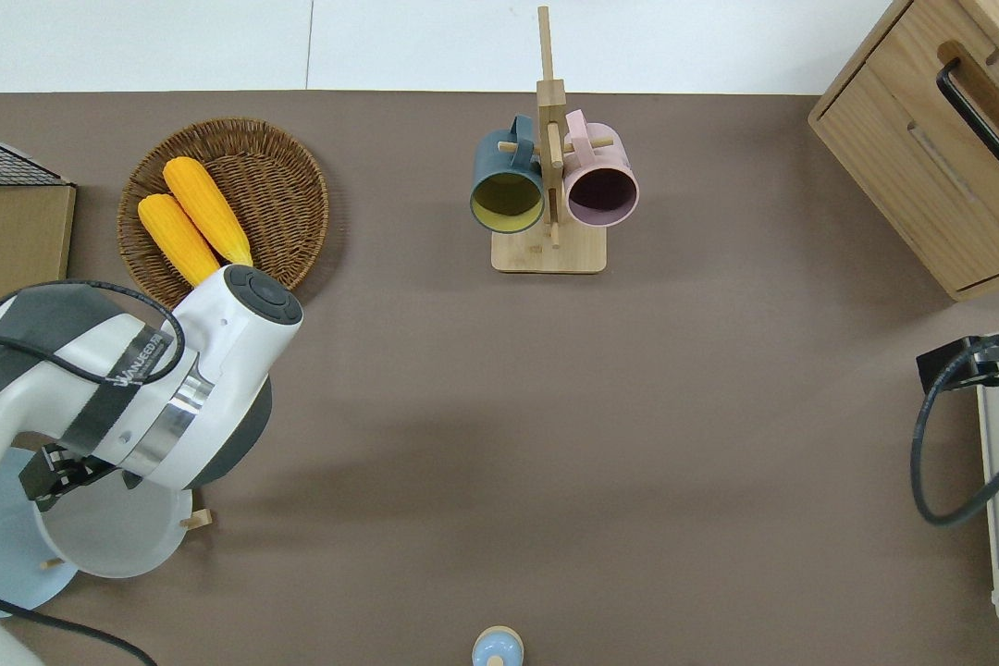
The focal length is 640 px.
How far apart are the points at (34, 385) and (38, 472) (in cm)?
23.7
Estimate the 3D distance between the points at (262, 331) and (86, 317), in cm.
11.0
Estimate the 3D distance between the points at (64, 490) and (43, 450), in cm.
6.1
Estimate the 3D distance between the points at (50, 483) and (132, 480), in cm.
11.8
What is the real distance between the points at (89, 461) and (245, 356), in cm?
23.8
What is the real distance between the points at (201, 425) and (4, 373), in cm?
11.2
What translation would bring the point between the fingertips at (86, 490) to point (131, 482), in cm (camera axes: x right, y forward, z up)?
2.7, 2.9, 0.2
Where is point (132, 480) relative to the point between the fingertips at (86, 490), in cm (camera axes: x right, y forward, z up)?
2.8, 2.9, 0.4
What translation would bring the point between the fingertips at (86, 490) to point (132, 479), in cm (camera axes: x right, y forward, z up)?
2.8, 2.8, 0.5
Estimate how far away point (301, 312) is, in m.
0.539
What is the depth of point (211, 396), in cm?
46.2
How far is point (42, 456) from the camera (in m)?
0.564
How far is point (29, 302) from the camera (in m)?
0.410
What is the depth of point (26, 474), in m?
0.578
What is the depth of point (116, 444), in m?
0.435
